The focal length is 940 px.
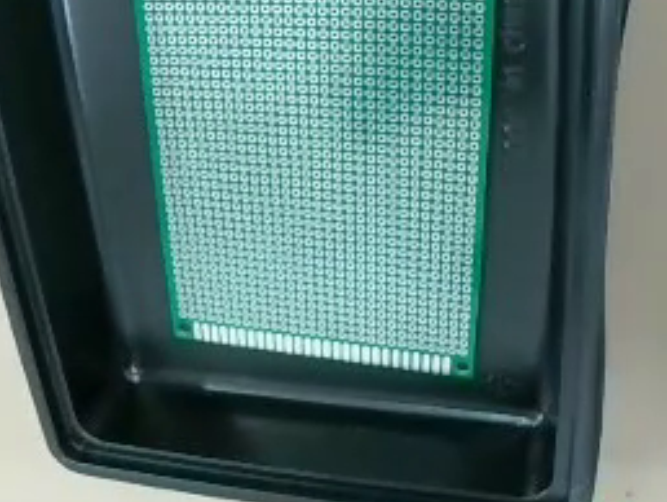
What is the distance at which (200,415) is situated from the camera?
24.1 centimetres

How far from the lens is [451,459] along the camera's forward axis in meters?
0.222

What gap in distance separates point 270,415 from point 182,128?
0.255ft

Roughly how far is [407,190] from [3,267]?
0.094 metres

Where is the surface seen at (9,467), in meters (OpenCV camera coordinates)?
(-0.109, 0.071, 0.295)

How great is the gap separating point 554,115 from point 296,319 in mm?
83

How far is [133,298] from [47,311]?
28 mm

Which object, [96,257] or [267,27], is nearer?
[267,27]

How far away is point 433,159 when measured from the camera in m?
0.202

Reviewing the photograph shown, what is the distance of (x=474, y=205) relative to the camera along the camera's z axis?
20.5 centimetres

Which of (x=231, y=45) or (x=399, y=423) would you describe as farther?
(x=399, y=423)

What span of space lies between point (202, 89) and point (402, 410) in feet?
0.307

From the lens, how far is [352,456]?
0.227 metres

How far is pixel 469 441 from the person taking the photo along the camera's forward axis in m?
0.225

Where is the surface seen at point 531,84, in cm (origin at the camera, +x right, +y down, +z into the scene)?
(4.0, -3.4, 18.8)

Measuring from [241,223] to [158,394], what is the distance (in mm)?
57

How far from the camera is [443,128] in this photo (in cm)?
19.8

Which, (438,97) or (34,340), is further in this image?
(34,340)

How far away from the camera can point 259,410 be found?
0.241 meters

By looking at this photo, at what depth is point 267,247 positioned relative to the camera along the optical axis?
0.737ft

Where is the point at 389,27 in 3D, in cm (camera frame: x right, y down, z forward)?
(1.1, -4.6, 19.1)
